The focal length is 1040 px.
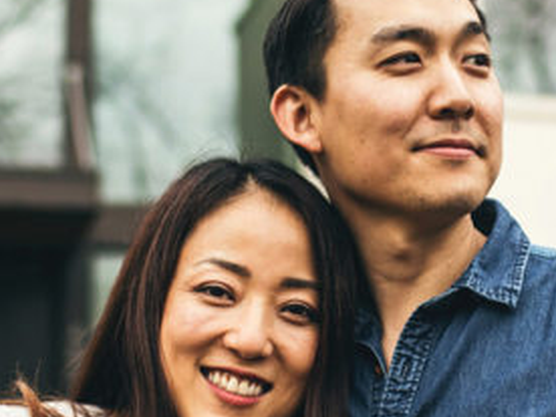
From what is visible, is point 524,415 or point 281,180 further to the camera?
point 281,180

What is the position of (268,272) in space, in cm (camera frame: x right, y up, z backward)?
(-2, -13, -214)

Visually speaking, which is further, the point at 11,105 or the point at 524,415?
the point at 11,105

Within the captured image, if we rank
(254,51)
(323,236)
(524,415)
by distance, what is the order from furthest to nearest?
1. (254,51)
2. (323,236)
3. (524,415)

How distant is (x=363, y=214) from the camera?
7.52 feet

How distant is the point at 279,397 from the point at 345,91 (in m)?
0.67

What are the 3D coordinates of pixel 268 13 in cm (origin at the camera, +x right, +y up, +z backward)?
(-7, 187, -1008)

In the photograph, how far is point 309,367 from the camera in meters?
2.14

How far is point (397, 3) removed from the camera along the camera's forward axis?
7.38 feet

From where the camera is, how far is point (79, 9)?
32.9ft

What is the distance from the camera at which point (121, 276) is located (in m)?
2.29

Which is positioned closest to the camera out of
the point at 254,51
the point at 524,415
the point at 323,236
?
the point at 524,415

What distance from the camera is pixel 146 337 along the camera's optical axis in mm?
2187

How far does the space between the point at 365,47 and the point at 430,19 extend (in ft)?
0.50

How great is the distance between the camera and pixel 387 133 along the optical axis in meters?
2.15

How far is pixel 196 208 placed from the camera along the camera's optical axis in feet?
7.36

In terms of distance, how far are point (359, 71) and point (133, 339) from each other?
743 mm

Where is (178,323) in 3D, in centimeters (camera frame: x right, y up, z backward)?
(-20, -23, -212)

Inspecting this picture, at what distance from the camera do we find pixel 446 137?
2.12 metres

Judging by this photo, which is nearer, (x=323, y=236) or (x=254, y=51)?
(x=323, y=236)

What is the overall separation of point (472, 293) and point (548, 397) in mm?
305

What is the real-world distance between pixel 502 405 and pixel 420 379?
21 centimetres

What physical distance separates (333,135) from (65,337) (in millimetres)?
7970
